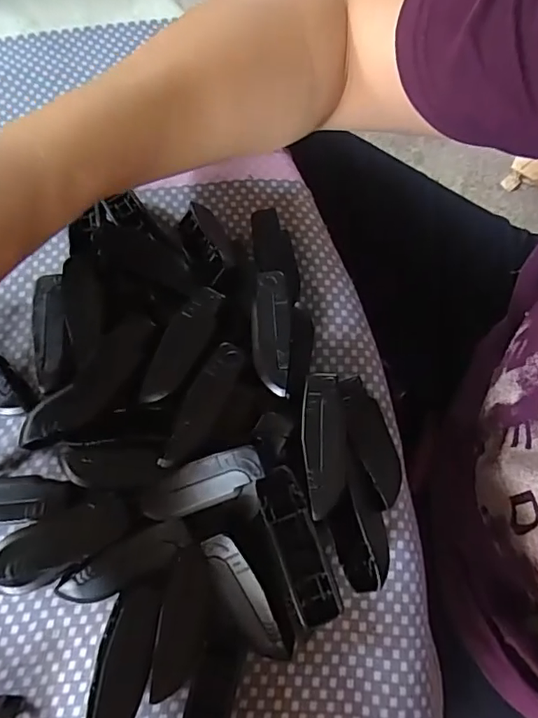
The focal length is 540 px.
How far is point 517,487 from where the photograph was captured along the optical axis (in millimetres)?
292

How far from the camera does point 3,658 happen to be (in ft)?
0.771

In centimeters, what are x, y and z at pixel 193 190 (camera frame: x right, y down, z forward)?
(-3.9, -9.4, 28.3)

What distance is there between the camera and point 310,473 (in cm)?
21.2

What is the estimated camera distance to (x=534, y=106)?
218 mm

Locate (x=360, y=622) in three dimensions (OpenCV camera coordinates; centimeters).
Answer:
(3.9, 10.3, 23.1)

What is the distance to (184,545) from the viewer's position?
22.3 centimetres

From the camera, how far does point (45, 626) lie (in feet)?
0.777

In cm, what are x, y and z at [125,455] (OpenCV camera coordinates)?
(-5.9, 3.7, 23.6)

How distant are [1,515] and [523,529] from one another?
246 mm

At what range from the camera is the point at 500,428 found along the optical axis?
1.050 feet

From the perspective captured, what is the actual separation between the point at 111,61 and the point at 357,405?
25.1 cm

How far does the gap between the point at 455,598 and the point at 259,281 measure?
355 mm

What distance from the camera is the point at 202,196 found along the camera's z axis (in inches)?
11.14

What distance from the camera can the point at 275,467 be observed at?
0.713 ft
